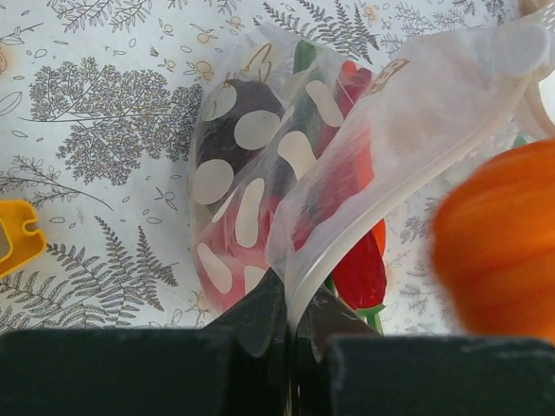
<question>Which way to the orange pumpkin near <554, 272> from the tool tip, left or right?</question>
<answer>Right.</answer>
